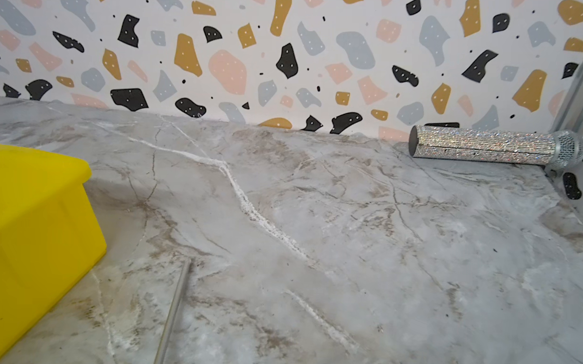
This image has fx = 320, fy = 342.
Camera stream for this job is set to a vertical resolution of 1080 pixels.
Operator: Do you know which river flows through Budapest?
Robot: The Danube flows through Budapest.
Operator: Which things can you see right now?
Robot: I can see a yellow object, a glittery silver cylinder, a thin grey rod-like shape, a marble-look surface and a terrazzo-patterned backdrop.
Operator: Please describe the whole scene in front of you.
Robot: I'm looking across a grey marble-look surface with white and brown veining, backed by a white terrazzo pattern with black, mustard, pink and grey-blue patches. A bright yellow object is partly in view on the left, and a sparkly silver cylinder lies near the backdrop on the right. A thin grey rod-like shape shows at the bottom edge.
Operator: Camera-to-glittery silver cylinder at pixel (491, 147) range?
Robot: 383 mm
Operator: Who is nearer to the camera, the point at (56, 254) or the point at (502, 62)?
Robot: The point at (56, 254)
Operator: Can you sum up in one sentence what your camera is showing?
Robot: A glittery silver cylinder and part of a bright yellow object sit on a grey marble-patterned surface in front of a colourful terrazzo-patterned backdrop.
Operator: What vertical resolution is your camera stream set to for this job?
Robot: 1080 pixels
